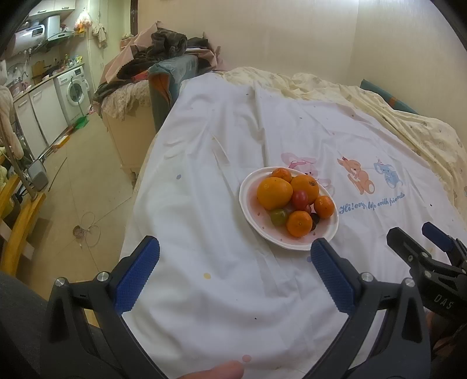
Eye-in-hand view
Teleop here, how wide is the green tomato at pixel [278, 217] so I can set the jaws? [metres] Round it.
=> Approximately 0.03 m.
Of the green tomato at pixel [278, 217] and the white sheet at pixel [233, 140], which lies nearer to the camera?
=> The closer one is the green tomato.
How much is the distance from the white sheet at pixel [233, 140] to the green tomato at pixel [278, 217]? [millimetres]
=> I'd say 240 mm.
